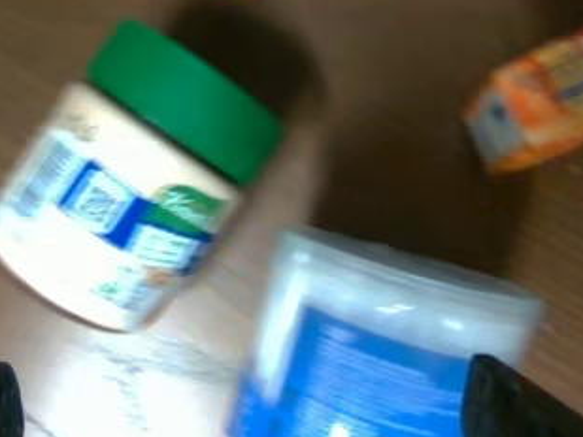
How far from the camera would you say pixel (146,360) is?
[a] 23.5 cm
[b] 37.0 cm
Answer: [a] 23.5 cm
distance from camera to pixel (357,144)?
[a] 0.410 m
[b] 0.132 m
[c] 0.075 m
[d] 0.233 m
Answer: [d] 0.233 m
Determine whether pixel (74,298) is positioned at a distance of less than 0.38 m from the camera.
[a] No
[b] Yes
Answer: [b] Yes
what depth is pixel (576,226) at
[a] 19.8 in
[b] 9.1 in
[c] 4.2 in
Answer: [b] 9.1 in
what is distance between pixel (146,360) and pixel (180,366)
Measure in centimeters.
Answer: 1.4 cm
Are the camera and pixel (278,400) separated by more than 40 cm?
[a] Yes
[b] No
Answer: [b] No
